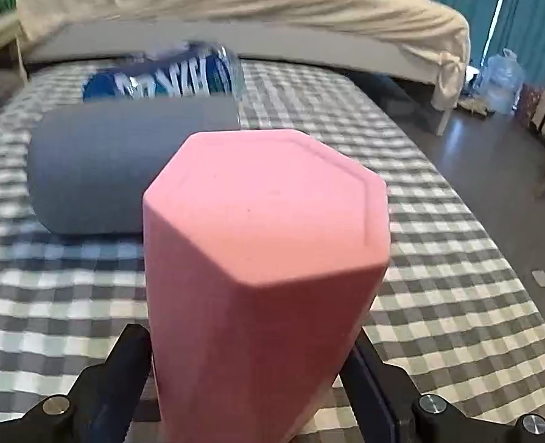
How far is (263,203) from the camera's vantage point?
0.240ft

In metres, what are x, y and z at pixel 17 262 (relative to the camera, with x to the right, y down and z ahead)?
(-0.132, 0.020, 0.162)

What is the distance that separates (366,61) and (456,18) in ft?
1.60

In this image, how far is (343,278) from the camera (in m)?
0.07

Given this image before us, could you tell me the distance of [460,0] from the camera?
2.62 m

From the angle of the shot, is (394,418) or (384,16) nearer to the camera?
(394,418)

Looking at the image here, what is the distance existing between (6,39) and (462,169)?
1808mm

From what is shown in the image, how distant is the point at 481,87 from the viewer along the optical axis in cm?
247.2

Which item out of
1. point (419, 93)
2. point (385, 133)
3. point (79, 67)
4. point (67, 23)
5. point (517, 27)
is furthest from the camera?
point (517, 27)

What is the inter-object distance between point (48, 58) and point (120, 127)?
1358mm

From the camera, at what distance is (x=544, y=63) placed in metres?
2.56

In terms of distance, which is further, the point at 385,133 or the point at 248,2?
the point at 248,2

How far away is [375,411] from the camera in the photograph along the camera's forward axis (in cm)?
7.9

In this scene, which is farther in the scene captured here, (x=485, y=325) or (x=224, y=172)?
(x=485, y=325)

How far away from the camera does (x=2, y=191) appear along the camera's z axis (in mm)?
200

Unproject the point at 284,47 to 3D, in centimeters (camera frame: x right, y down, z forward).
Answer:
(5.2, -64.9, 130.1)

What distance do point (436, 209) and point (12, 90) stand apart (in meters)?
0.70

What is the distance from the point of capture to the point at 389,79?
1.93 meters

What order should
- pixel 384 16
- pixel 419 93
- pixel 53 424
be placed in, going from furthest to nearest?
pixel 419 93, pixel 384 16, pixel 53 424

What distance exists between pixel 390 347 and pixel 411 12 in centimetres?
150.9

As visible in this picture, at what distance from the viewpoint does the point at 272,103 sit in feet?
1.16

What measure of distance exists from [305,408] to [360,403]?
0.02 meters

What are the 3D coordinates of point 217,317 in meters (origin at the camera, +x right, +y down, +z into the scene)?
(-0.010, 0.018, 0.068)
